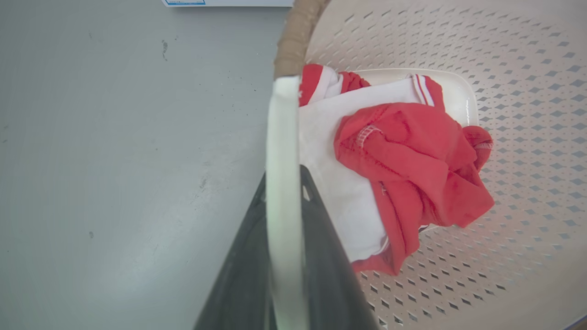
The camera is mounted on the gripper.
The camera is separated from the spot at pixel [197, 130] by 46.2 cm.
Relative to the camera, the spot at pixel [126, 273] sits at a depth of 43.6 cm.
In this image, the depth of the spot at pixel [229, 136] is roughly 47.2 cm.
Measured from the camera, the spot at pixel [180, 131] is 45.7 cm away.
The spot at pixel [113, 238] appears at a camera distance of 43.6 cm.
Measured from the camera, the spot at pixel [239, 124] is 47.6 cm away.
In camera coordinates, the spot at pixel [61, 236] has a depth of 42.5 cm.
